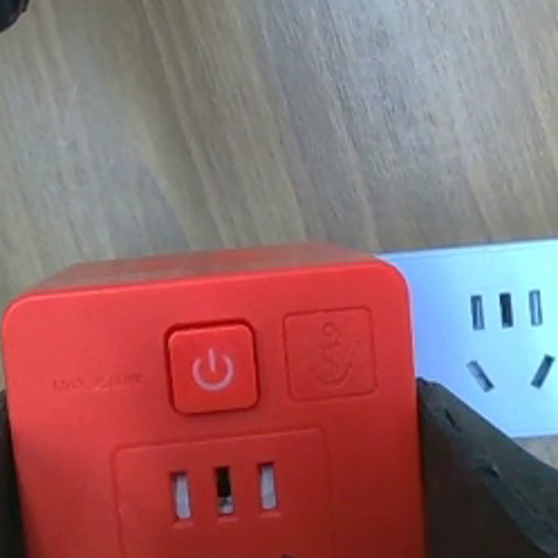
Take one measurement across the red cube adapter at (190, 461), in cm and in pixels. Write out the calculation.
Real span ≈ 5.8 cm
Opposite edges: (17, 481), (416, 436)
Span in pixels = √((416 - 17)² + (481 - 436)²) = 402 px
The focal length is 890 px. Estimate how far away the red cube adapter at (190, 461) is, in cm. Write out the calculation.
Distance = focal length · real span / span in pixels = 890 · 5.8 / 402 = 12.8 cm
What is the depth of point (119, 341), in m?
0.126
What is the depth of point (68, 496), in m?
0.126
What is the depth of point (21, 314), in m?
0.125
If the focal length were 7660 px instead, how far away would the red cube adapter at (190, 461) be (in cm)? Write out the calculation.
Distance = focal length · real span / span in pixels = 7660 · 5.8 / 402 = 110.5 cm
